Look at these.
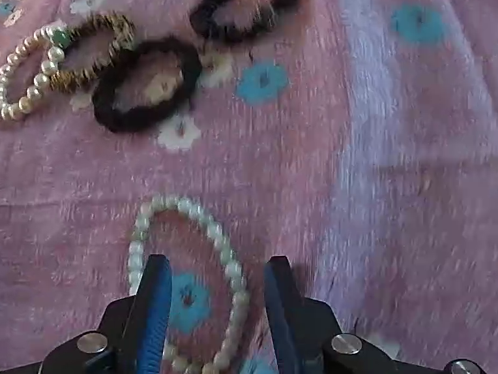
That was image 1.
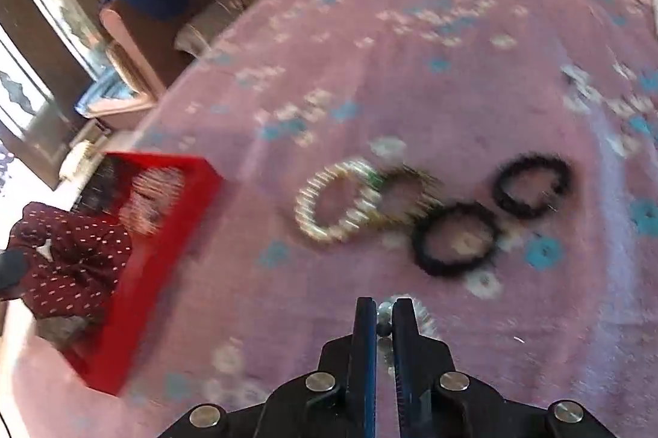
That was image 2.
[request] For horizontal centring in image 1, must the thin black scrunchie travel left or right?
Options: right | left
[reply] right
